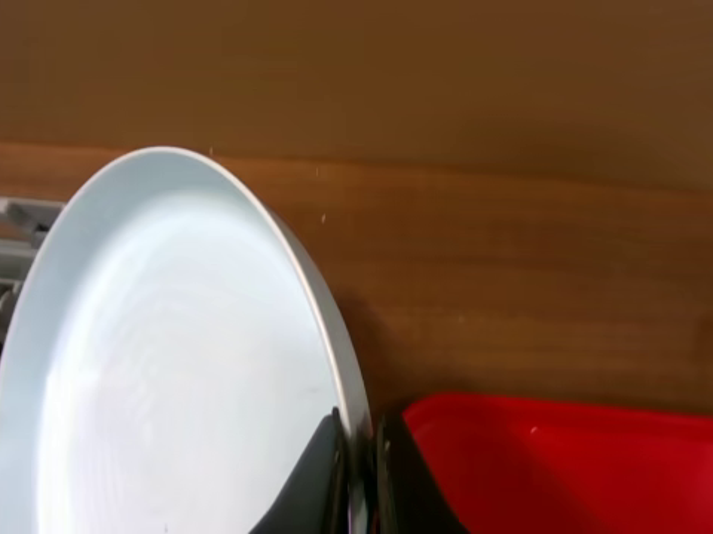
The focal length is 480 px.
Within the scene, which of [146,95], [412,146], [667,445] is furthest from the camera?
[412,146]

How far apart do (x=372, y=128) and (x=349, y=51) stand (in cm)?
7.4

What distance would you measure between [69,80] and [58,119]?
0.047 metres

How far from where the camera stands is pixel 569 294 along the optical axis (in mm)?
373

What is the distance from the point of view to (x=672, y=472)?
314 millimetres

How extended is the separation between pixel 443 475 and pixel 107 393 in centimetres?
21.3

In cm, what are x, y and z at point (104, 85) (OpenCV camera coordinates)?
(-18.6, -13.4, 35.7)

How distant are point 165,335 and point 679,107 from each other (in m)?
0.393

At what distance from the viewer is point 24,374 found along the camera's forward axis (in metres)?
0.191

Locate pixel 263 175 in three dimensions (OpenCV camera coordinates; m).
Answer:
(-0.078, -0.077, 0.407)

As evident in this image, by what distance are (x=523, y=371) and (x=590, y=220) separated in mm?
154

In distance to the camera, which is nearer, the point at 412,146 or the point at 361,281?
the point at 361,281

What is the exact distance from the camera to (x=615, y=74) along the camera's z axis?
0.335 m

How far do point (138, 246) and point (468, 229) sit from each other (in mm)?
280

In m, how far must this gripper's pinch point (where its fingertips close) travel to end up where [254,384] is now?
0.050

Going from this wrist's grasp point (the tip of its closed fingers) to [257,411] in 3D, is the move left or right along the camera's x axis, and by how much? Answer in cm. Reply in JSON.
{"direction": "left", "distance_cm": 2.8}

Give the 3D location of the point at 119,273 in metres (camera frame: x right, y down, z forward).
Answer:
(-0.089, 0.003, 0.181)

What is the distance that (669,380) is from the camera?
1.133ft

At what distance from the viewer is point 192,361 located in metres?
0.154

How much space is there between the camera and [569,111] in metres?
0.366

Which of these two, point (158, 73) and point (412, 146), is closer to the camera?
point (158, 73)

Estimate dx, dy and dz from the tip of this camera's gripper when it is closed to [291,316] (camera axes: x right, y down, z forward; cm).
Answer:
(-1.8, -2.1, 3.4)

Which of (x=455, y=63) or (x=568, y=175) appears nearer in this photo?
(x=455, y=63)

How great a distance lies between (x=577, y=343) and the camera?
35.5 centimetres

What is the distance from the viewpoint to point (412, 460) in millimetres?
72

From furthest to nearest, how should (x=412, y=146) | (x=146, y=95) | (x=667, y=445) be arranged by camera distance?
(x=412, y=146), (x=146, y=95), (x=667, y=445)

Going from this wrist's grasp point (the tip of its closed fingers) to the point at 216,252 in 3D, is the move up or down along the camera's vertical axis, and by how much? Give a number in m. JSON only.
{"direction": "up", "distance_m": 0.038}
